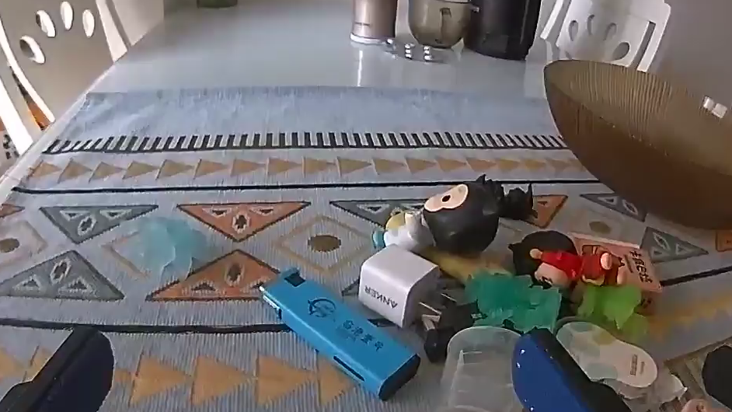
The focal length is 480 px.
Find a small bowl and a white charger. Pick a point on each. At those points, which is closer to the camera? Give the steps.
Small bowl: at (437, 16), depth ≈ 66.6 cm
White charger: at (398, 279), depth ≈ 21.0 cm
Comparison: 21.0 < 66.6
Closer: white charger
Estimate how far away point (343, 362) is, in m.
0.19
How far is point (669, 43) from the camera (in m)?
1.13
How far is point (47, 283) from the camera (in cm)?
22.9
